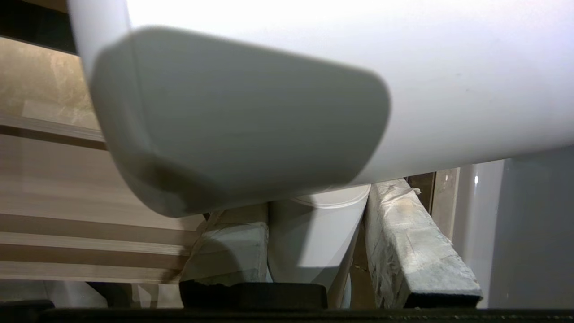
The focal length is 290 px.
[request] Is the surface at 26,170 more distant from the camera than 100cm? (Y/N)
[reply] N
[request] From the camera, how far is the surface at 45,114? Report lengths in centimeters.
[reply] 72.9cm
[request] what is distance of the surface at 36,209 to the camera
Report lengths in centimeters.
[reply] 52.8cm
